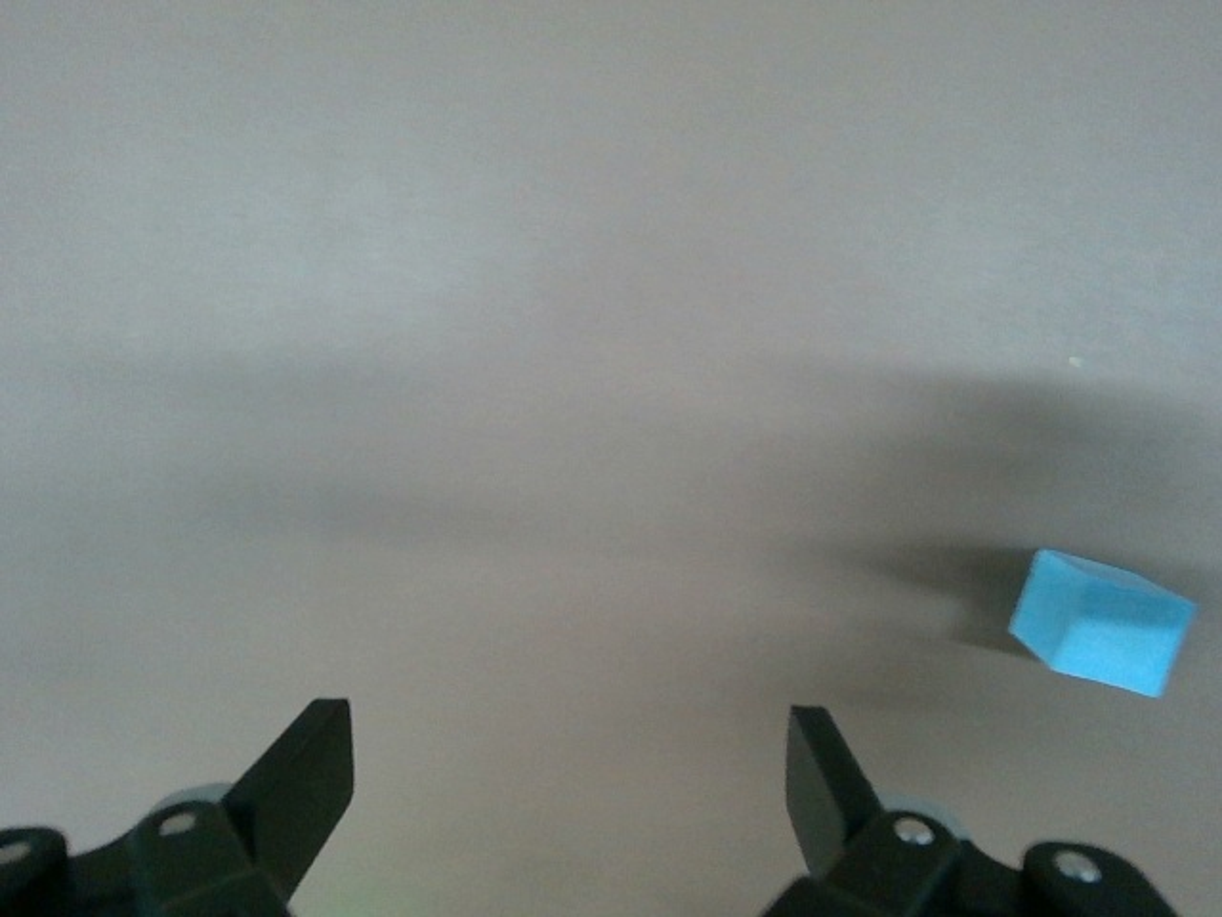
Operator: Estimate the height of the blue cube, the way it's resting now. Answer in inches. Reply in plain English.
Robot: Its top is 2.4 inches up.
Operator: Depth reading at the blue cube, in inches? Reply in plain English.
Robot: The blue cube sits about 15.7 inches away.
